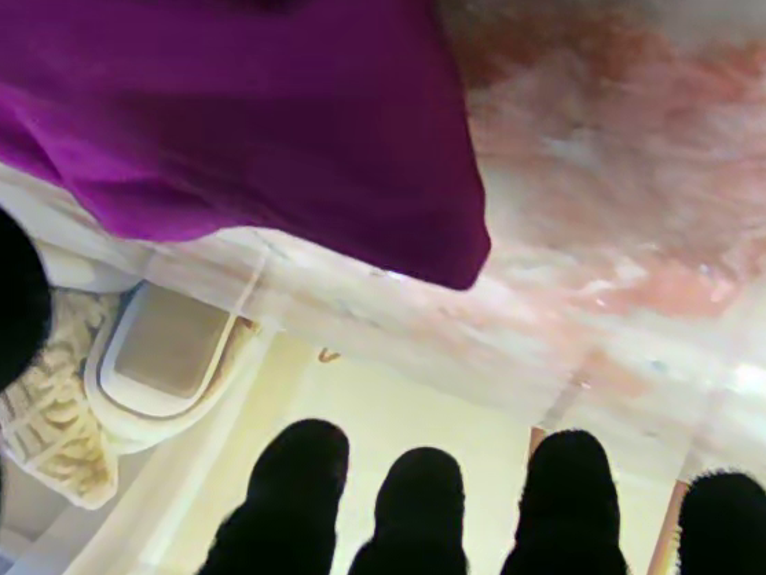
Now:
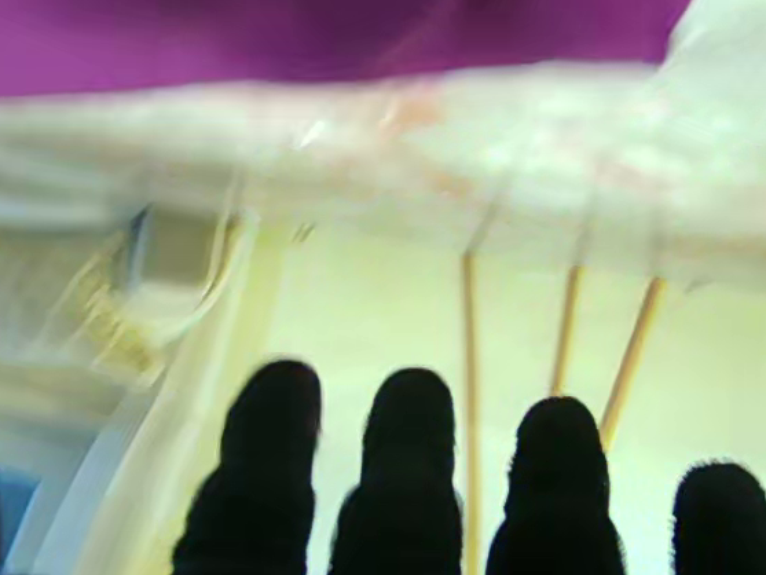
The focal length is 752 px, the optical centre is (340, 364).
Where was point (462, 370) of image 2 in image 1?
hidden
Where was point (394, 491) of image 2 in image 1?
on the gripper
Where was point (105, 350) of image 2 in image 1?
[51, 449]
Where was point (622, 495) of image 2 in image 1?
out of view
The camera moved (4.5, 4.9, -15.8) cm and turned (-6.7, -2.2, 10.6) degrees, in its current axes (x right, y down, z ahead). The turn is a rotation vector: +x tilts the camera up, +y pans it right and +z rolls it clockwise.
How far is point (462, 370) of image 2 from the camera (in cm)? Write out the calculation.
In image 1: hidden, so can't triangulate
Estimated depth ≈ 66.1 cm
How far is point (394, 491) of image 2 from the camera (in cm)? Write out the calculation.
In image 1: it moves with the camera, so can't triangulate
Estimated depth ≈ 11.0 cm
